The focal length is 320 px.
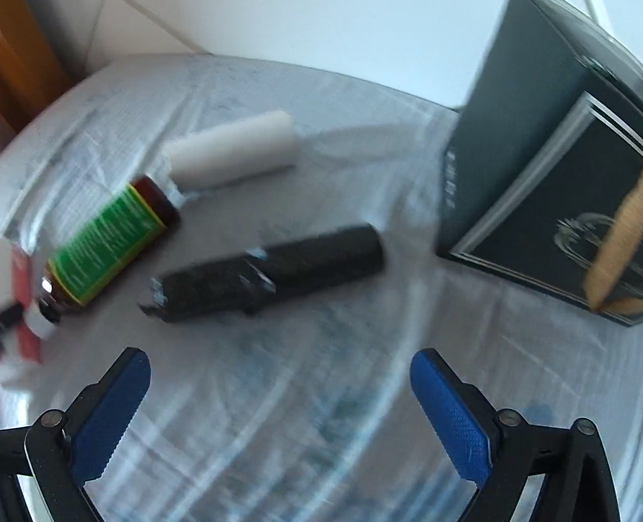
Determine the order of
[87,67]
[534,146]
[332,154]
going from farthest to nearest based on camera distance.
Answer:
[87,67] > [332,154] > [534,146]

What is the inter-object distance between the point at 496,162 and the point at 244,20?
289mm

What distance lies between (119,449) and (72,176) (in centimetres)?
25.6

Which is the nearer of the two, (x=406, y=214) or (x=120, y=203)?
(x=120, y=203)

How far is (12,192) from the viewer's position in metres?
0.225

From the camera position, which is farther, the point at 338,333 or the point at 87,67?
the point at 87,67

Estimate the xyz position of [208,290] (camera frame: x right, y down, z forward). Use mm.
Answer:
(-65, 18, 176)

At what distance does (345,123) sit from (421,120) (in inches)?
3.11

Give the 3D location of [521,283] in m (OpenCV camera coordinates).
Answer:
(0.160, 0.018, 0.215)

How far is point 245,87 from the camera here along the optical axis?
0.928 ft

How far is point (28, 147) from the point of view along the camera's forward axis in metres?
0.251

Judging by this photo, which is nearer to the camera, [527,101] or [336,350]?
[527,101]

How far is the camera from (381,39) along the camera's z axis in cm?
24.7

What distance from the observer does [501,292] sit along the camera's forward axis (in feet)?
0.709

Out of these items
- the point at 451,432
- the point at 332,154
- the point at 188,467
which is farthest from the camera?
the point at 332,154

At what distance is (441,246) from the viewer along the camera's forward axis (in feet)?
0.711

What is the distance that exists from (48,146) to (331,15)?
34.9cm

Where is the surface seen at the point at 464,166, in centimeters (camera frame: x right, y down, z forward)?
(10.2, -6.5, 19.9)

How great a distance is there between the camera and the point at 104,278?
0.563 ft

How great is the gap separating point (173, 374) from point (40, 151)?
0.321 m

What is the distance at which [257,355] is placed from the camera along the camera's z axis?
0.191 meters

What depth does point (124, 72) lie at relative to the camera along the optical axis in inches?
11.82

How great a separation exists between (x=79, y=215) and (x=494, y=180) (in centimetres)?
31.6
